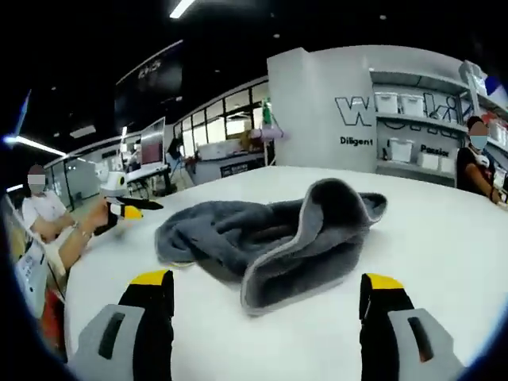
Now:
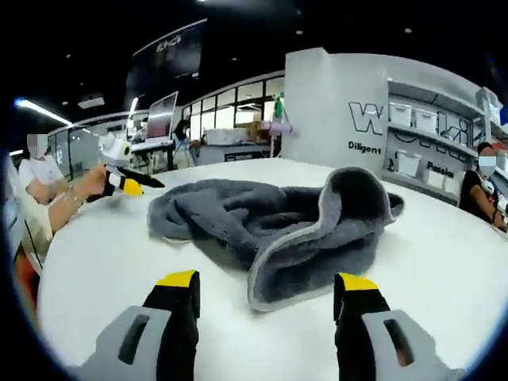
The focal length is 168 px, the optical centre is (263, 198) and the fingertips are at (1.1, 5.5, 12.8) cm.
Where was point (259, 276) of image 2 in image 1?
[250, 287]
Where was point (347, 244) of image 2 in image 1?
[330, 250]
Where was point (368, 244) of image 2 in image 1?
[352, 246]
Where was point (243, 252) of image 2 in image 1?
[237, 267]
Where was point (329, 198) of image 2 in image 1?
[309, 211]
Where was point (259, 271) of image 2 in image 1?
[248, 283]
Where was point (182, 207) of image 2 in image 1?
[184, 234]
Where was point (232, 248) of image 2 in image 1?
[228, 266]
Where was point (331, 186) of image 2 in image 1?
[311, 199]
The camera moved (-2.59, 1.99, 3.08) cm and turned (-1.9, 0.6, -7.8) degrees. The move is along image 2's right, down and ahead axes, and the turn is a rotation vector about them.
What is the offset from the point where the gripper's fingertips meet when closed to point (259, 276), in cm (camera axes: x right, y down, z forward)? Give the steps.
Same point in image 1: (250, 287)
Lens distortion: too large to triangulate
Depth ≈ 15.4 cm
Right of the camera ≈ -0.4 cm
Down from the camera ≈ 7.7 cm
From the fingertips = (right, down, depth) - fingertips = (-0.4, 7.7, 15.4) - (1.1, 5.5, 12.8) = (-1.5, 2.2, 2.6) cm
Would closing now pinch that exact spot? no
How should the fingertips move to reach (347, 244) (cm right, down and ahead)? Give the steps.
Same point in image 1: (330, 250)
Lens distortion: too large to triangulate
Depth ≈ 21.3 cm
Right of the camera ≈ 11.9 cm
Down from the camera ≈ 6.6 cm
From the fingertips = (right, down, depth) - fingertips = (11.9, 6.6, 21.3) - (1.1, 5.5, 12.8) = (10.8, 1.1, 8.5) cm
Would closing now pinch that exact spot? no
